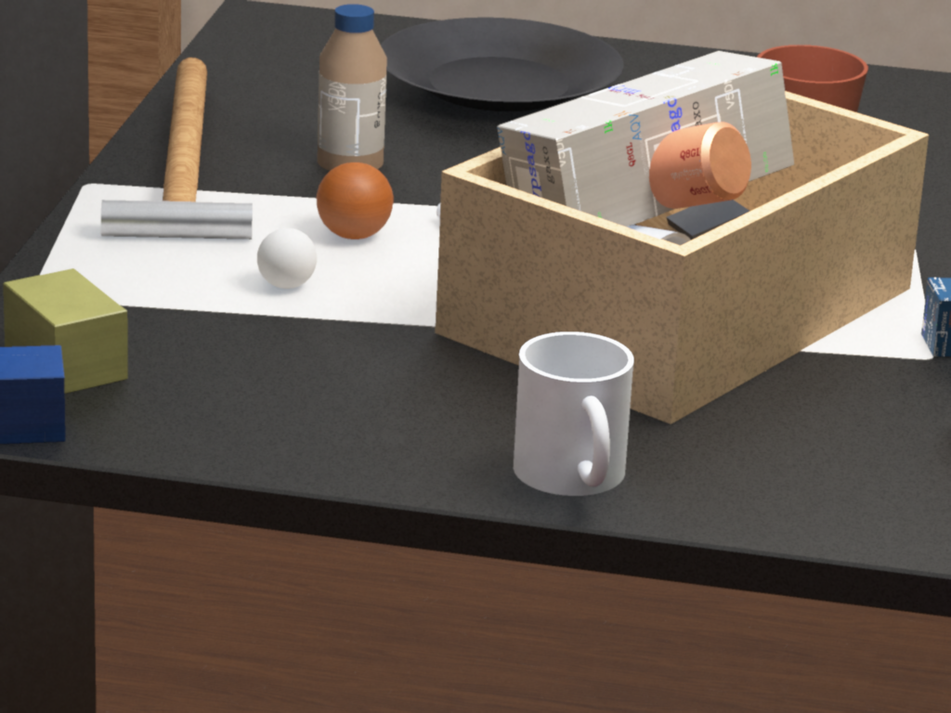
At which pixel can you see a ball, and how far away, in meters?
[355, 200], 2.145 meters

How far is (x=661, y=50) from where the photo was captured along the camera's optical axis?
8.494 ft

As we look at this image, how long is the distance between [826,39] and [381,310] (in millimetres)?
2825

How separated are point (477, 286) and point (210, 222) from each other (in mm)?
253

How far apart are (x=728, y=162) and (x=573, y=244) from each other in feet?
0.422

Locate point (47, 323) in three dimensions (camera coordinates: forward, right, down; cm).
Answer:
(191.5, -27.7, -2.1)

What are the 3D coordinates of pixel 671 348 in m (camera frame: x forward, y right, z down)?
(1.910, 0.127, -0.005)

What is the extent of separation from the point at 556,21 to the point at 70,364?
2.815 metres

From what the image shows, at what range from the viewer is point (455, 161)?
7.652 feet

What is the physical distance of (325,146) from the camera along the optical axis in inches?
90.44

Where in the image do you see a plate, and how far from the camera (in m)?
[501, 62], 2.530 m

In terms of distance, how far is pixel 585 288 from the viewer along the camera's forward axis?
194.1cm

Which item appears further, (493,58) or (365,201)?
(493,58)

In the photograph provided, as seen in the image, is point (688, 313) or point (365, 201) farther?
point (365, 201)

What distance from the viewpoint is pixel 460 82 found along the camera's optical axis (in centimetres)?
248.3

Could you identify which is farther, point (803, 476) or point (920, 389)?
point (920, 389)

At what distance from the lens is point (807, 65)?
231.8 centimetres

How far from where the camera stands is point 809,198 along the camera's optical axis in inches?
78.13

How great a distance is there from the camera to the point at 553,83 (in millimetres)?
2491
